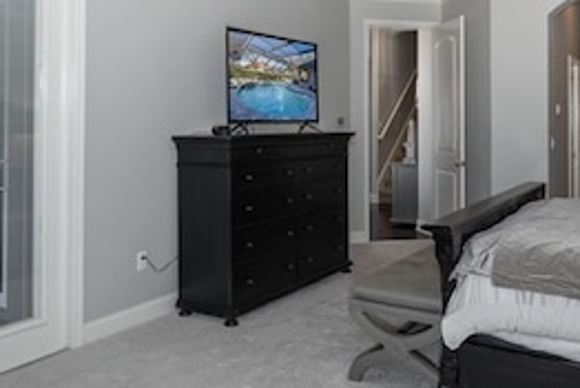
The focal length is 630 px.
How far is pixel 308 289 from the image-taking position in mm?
4709

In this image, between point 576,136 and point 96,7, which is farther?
point 576,136

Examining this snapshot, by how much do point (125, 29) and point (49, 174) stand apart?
956 millimetres

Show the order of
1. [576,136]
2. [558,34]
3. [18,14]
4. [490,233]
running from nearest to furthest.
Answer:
1. [490,233]
2. [18,14]
3. [558,34]
4. [576,136]

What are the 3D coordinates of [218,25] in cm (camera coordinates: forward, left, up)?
(440, 51, 122)

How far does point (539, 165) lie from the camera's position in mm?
5405

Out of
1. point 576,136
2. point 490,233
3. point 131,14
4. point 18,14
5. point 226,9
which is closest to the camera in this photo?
point 490,233

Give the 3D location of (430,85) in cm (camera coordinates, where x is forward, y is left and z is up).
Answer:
(631, -144, 113)

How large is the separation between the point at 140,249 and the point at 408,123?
5412 millimetres

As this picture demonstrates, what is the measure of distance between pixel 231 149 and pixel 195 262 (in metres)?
0.78

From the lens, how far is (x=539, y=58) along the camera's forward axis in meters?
5.30

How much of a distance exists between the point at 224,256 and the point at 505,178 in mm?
2869

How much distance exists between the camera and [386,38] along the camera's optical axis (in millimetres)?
8538

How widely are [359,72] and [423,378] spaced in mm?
3780

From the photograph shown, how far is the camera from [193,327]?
393cm

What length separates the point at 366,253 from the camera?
5849 mm

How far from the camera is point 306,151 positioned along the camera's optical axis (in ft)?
14.9

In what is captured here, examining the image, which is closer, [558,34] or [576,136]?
[558,34]

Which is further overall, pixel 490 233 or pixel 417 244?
pixel 417 244

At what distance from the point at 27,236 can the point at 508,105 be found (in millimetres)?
4060

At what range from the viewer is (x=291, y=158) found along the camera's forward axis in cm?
439

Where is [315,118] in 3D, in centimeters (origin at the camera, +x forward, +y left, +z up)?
(515, -22, 64)

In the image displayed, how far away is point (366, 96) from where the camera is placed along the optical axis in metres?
6.33
